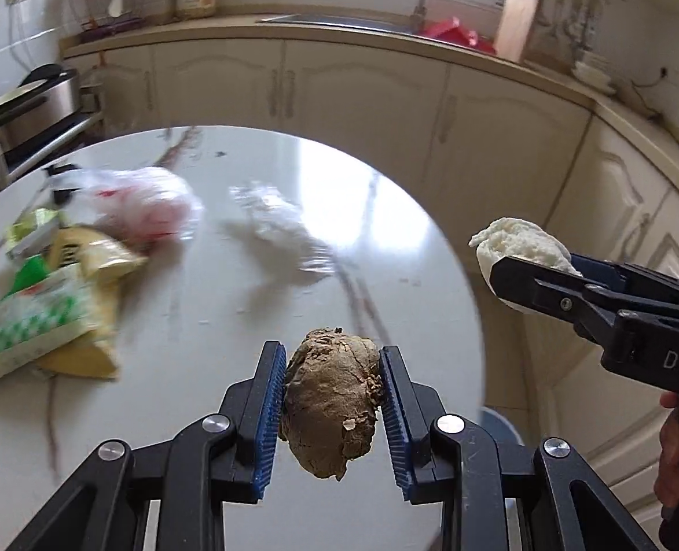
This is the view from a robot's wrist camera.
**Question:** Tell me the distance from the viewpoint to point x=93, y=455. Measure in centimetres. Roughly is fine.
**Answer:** 6 cm

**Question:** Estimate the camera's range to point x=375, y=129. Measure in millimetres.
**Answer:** 916 mm

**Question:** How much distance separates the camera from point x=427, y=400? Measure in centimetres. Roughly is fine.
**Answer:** 9 cm

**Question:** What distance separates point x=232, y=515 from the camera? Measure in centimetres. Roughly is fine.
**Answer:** 15 cm

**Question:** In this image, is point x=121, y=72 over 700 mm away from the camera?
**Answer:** Yes

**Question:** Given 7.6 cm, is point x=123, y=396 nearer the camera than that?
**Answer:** No

